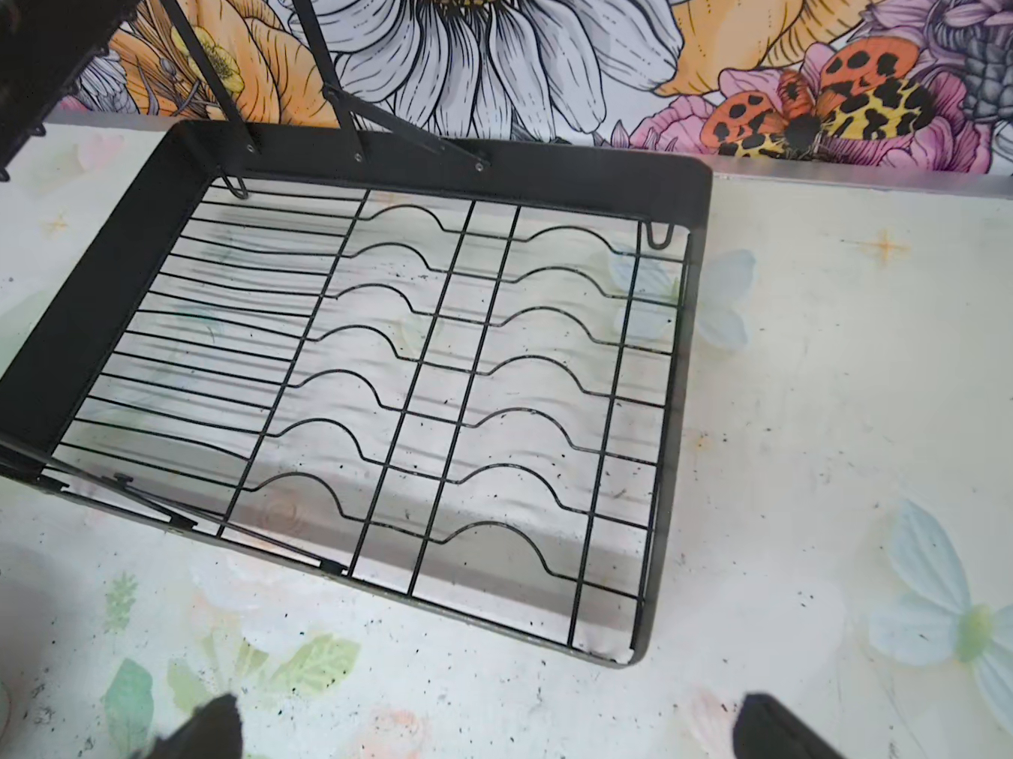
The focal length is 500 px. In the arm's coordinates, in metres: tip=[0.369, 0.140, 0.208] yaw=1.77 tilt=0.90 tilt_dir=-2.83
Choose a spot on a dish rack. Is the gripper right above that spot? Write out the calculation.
Dish rack: at (351, 364)
Where the gripper would land: (537, 694)
Error right in the picture ≈ -0.119 m
Error up in the picture ≈ 0.194 m
Picture right, in the arm's axes = (cos(yaw), sin(yaw)) = (cos(1.77), sin(1.77)) = (-0.198, 0.980)
Picture up, in the arm's axes = (-sin(yaw), cos(yaw)) = (-0.980, -0.198)
Move = error right × picture right + error up × picture up = -0.119 × (-0.198, 0.980) + 0.194 × (-0.980, -0.198) = (-0.167, -0.155) m
Goal = tip + move = (0.369, 0.140) + (-0.167, -0.155) = (0.202, -0.015) m
Length of the move = √((-0.167)² + (-0.155)²) = 0.228 m
Lined up (within 0.02 m)? 0.228 ≥ 0.02, so no
